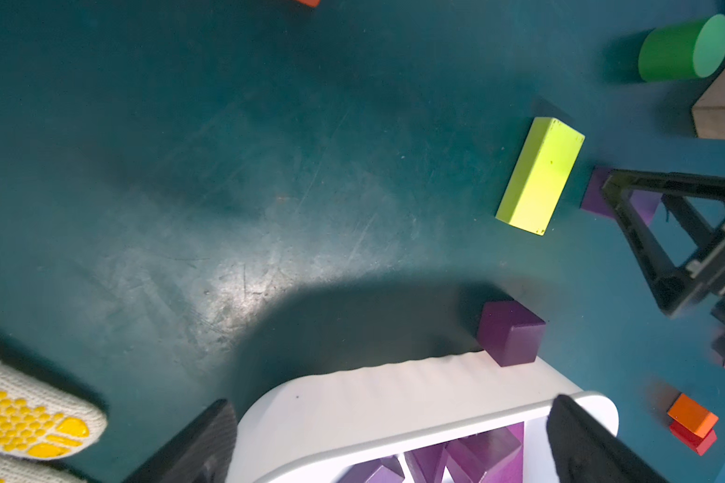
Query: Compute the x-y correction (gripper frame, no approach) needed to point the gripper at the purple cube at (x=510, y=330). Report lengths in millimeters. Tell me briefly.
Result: Move the gripper 74 mm right and 54 mm down.
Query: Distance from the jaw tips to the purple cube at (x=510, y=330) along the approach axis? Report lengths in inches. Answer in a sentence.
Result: The forward offset of the purple cube at (x=510, y=330) from the gripper's fingertips along the tool axis is 3.3 in.
